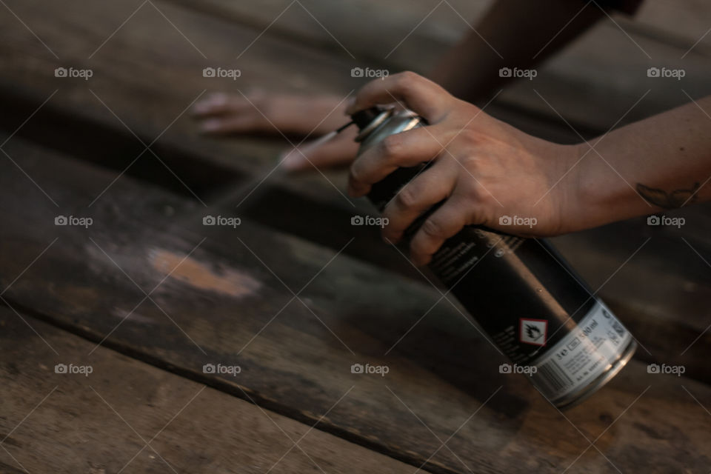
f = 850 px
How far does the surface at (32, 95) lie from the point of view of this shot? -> About 73.2 cm.
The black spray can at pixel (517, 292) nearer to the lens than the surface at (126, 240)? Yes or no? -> Yes.
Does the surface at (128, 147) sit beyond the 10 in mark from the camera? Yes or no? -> Yes.
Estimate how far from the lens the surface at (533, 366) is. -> About 52.8 cm.
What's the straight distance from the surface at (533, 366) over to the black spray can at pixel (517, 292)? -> About 4.9 cm.
